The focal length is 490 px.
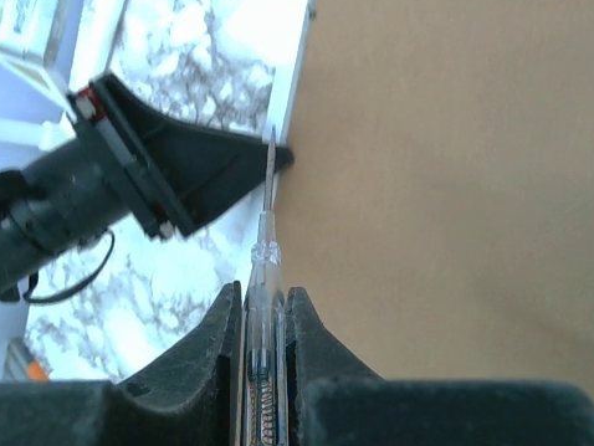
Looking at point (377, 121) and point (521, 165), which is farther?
point (377, 121)

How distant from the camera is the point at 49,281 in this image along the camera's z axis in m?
0.646

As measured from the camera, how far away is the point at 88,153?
0.263m

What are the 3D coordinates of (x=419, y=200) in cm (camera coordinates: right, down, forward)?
(6.4, -1.2, 25.5)

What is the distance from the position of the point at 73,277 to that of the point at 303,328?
0.562 metres

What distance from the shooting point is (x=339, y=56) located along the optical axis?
11.94 inches

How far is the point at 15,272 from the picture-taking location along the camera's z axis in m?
0.277

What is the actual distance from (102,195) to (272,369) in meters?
0.200

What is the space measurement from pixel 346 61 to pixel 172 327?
0.906 feet

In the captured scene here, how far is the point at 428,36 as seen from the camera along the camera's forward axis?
258 mm

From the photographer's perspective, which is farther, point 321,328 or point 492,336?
point 492,336

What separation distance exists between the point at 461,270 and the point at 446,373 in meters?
0.053

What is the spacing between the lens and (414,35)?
0.865 feet

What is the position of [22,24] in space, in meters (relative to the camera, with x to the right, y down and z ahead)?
(-0.135, -0.098, 0.237)

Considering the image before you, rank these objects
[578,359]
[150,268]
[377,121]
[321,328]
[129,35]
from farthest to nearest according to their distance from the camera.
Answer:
[129,35]
[150,268]
[377,121]
[578,359]
[321,328]

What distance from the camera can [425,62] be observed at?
258 millimetres

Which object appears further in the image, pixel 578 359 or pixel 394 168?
pixel 394 168

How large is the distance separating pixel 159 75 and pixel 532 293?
402mm

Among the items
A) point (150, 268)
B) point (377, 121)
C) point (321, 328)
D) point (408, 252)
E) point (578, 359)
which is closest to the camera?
point (321, 328)

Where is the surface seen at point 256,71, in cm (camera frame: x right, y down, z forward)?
(-3.1, -11.8, 38.0)

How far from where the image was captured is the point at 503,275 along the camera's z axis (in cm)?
22.4

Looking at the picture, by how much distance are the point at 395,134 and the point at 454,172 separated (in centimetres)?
4.1

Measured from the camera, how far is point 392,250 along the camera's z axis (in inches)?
10.35
